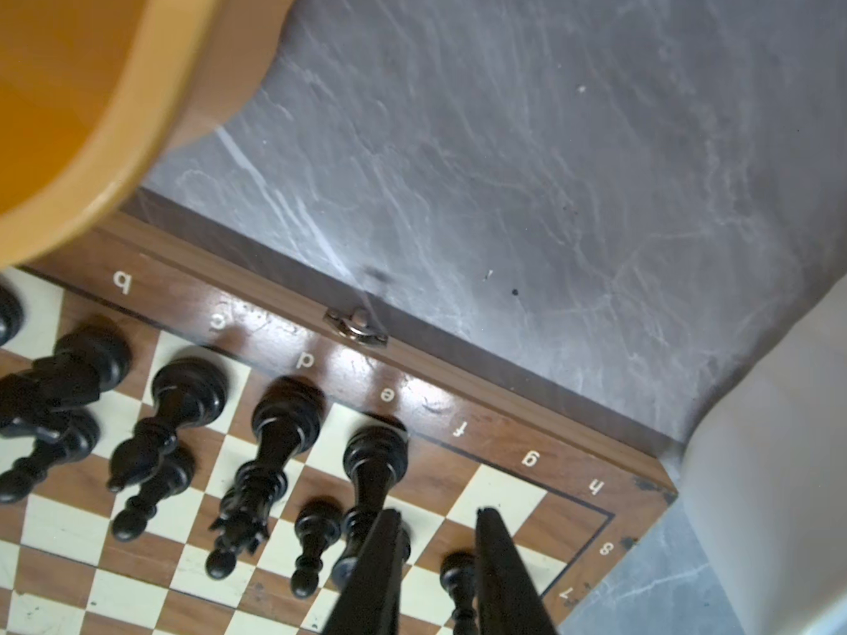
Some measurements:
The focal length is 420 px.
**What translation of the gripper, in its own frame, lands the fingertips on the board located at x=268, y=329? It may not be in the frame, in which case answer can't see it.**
left 4.6 cm, up 2.6 cm and forward 3.9 cm

